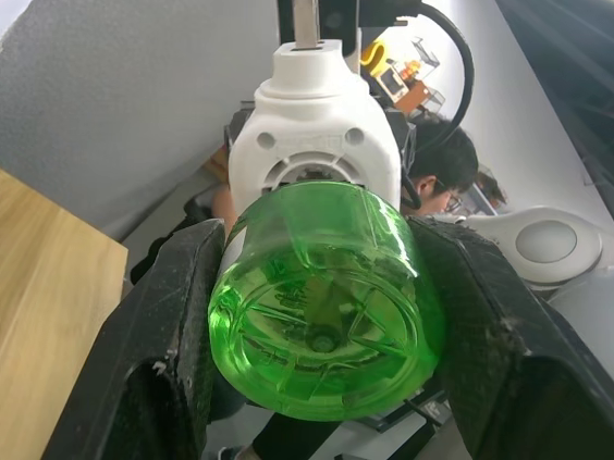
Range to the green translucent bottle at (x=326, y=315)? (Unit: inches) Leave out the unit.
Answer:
3.1
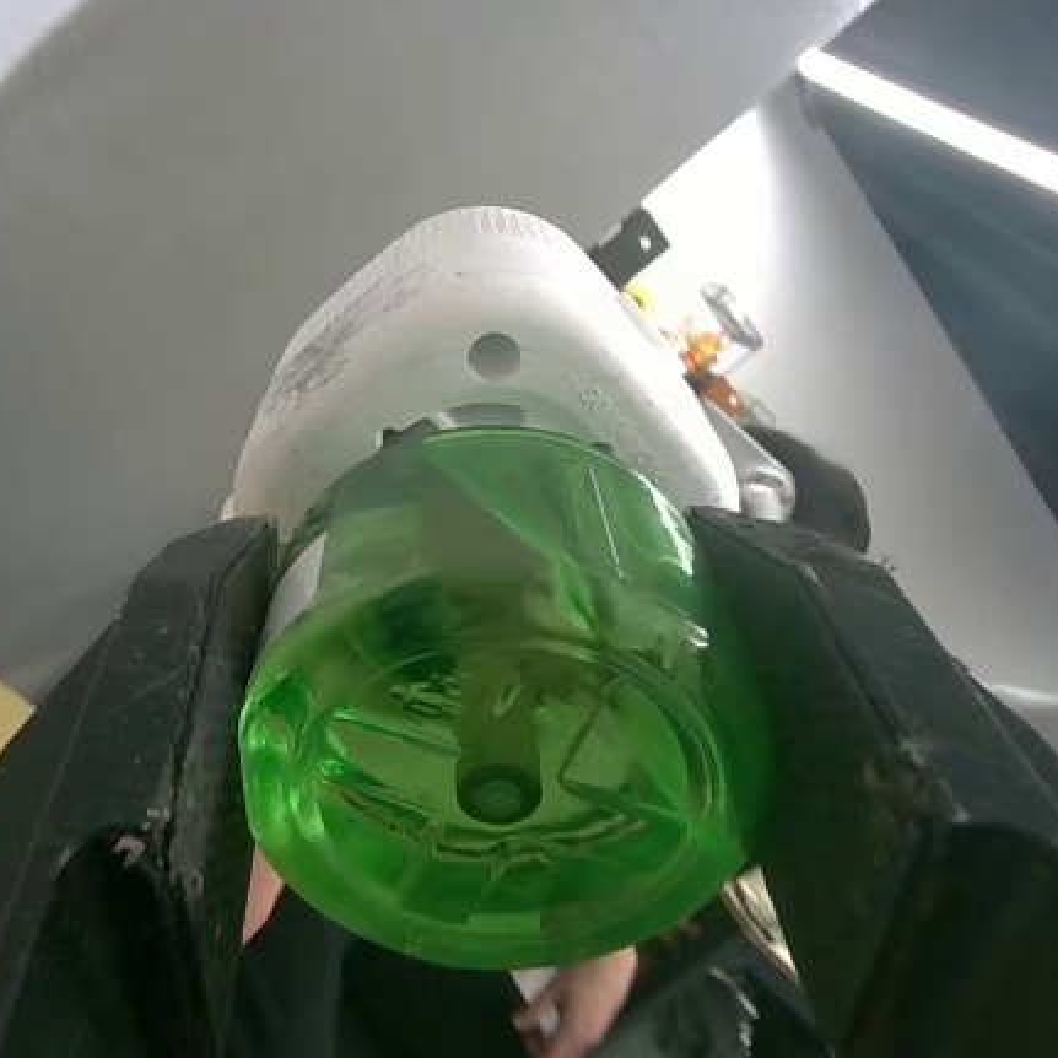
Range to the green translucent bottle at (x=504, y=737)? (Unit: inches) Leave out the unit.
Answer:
3.1
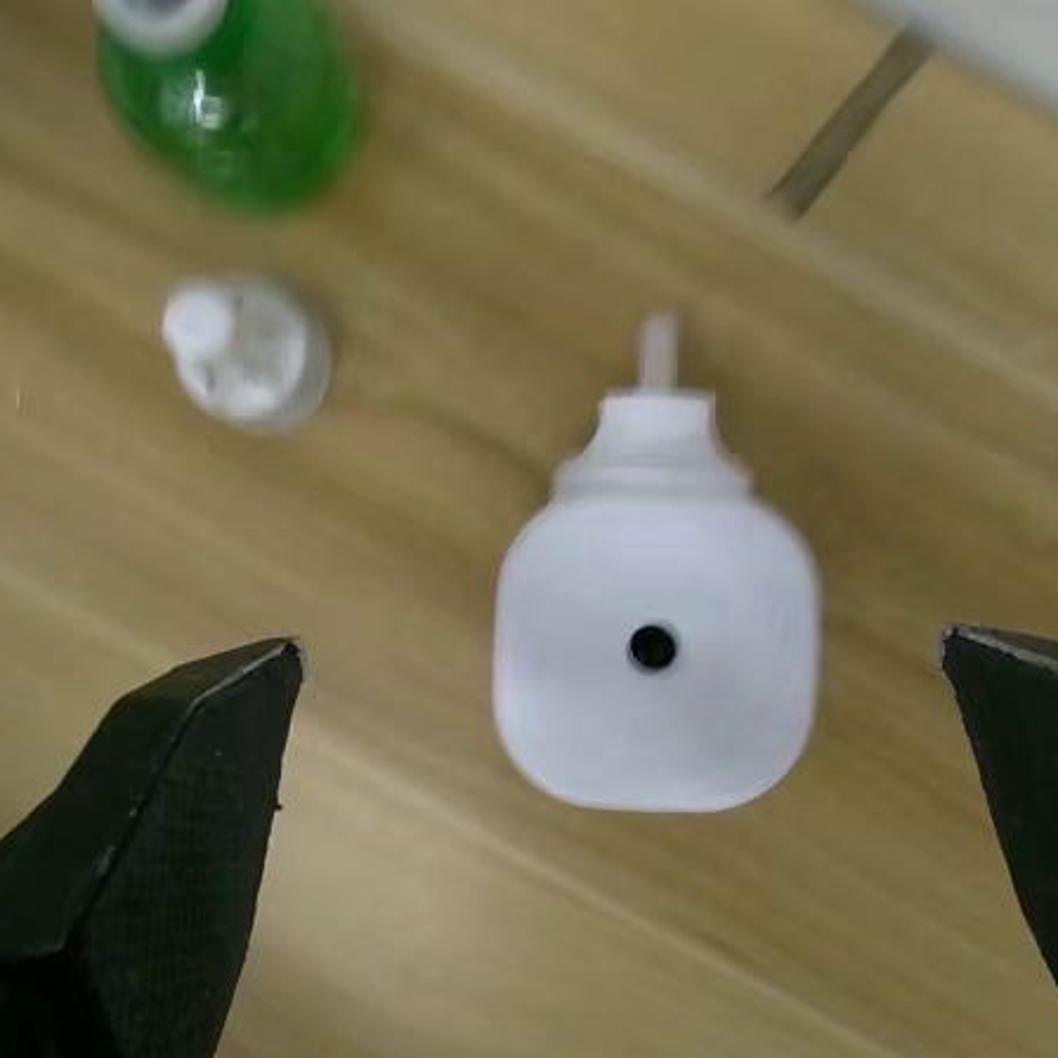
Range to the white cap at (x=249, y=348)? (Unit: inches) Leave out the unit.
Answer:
6.7
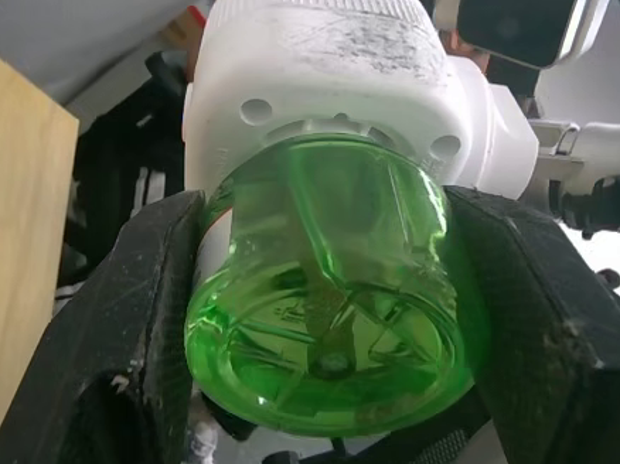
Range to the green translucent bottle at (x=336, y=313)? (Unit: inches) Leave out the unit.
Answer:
2.9
